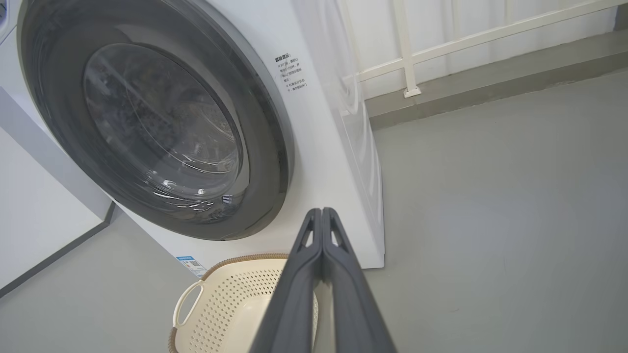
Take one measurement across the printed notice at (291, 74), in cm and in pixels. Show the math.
True span ~ 4.4 cm
Opposite edges: (285, 54), (297, 90)
Apparent span = sqrt((297 - 285)**2 + (90 - 54)**2) = 38 px
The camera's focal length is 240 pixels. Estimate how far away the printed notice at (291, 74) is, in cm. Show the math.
Depth = focal length * true span / apparent span = 240 * 4.4 / 38 = 27.8 cm
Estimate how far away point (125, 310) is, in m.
0.724
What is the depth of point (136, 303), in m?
0.731
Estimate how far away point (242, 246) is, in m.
0.545
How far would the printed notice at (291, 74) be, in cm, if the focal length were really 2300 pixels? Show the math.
Depth = focal length * true span / apparent span = 2300 * 4.4 / 38 = 266.3 cm
